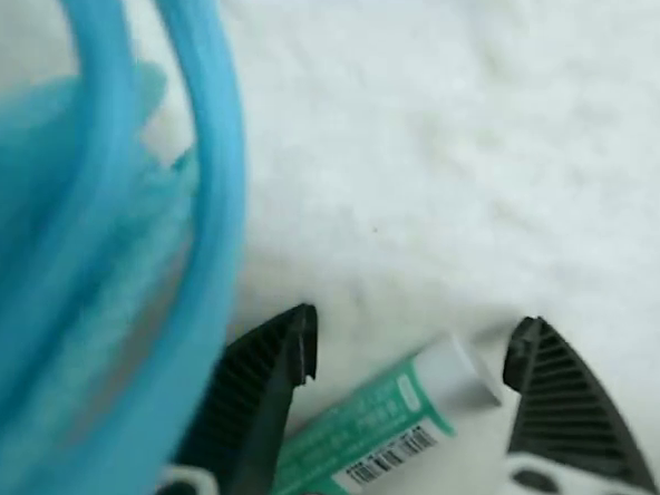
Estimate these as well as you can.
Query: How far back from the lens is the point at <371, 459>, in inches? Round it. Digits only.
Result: 6
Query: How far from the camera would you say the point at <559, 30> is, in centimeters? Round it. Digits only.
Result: 10
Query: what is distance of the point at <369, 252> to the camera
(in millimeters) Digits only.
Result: 122
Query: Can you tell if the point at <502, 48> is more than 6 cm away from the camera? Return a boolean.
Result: True
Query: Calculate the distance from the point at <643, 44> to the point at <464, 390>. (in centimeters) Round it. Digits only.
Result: 9
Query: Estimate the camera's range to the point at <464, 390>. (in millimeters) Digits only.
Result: 132
